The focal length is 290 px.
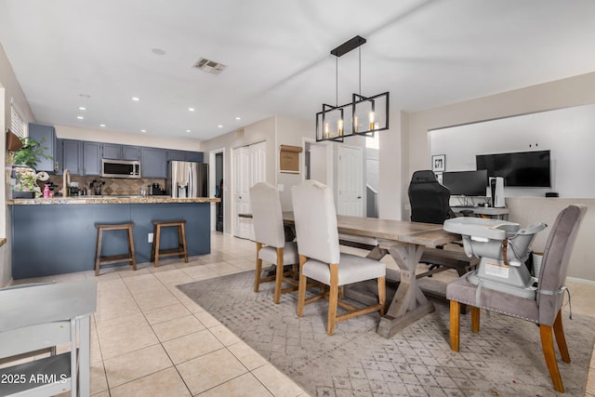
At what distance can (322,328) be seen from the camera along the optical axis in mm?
2092

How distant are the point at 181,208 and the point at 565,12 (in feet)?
15.0

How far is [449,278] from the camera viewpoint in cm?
336

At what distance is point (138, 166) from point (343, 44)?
5.85 meters

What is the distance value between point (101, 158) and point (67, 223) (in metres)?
3.37

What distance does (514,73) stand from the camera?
3275 millimetres

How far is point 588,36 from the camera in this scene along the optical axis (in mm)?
2500

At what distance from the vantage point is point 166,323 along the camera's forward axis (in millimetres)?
2184

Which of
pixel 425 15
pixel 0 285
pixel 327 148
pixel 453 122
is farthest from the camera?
pixel 327 148

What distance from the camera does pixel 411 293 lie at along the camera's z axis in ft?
7.09

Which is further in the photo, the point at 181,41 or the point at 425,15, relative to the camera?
the point at 181,41

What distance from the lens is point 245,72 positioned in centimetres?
331

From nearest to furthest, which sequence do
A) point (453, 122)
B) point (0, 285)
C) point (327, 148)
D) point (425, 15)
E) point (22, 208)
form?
point (425, 15) < point (0, 285) < point (22, 208) < point (453, 122) < point (327, 148)

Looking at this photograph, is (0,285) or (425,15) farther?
(0,285)

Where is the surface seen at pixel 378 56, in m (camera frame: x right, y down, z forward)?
(0.82, -1.43, 2.88)

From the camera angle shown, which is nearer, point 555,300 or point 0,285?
point 555,300

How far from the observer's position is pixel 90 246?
362 cm

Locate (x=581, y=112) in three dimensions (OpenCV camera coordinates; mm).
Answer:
(4054, -1234, 4102)

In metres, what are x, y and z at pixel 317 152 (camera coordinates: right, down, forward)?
(0.42, -0.96, 6.06)

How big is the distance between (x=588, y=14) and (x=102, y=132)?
7.76 m

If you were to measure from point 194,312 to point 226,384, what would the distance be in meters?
0.99

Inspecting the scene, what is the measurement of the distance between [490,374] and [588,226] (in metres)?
2.95

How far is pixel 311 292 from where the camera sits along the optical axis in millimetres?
2885
